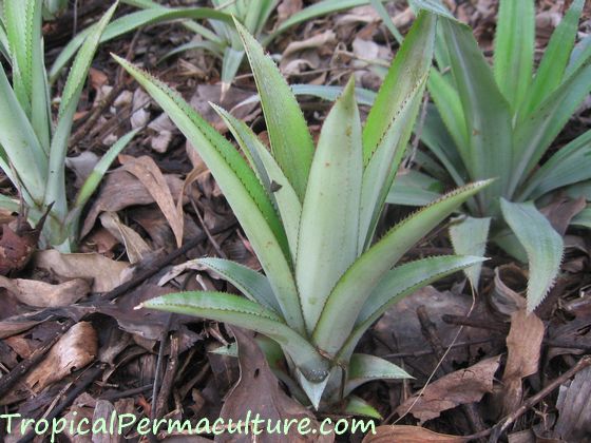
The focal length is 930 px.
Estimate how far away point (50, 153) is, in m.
1.128
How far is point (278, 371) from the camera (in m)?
0.968
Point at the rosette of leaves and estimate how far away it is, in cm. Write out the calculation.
Pixel: (316, 222)
Edges: (262, 47), (316, 405)
Size in the image = sqrt((316 - 262)^2 + (405 - 47)^2) = 362 px
Actual size ≈ 34.1 cm
Distance = focal length * actual size / size in the image = 930 * 34.1 / 362 = 87.6 cm
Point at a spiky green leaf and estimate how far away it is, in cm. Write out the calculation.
Pixel: (280, 116)
Edges: (235, 21), (303, 196)
Size in the image = sqrt((303 - 235)^2 + (196 - 21)^2) = 188 px
Actual size ≈ 17.9 cm
Distance = focal length * actual size / size in the image = 930 * 17.9 / 188 = 88.5 cm
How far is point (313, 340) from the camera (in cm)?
91.8
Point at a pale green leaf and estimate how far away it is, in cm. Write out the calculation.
Pixel: (234, 191)
Edges: (114, 56), (302, 330)
Size in the image = sqrt((302 - 114)^2 + (330 - 56)^2) = 332 px
Actual size ≈ 30.7 cm
Distance = focal length * actual size / size in the image = 930 * 30.7 / 332 = 86.0 cm
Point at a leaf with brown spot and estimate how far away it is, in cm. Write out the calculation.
Pixel: (520, 357)
Edges: (509, 412), (530, 313)
Size in the image = sqrt((530 - 509)^2 + (412 - 313)^2) = 101 px
Actual size ≈ 11.1 cm
Distance = focal length * actual size / size in the image = 930 * 11.1 / 101 = 102.2 cm
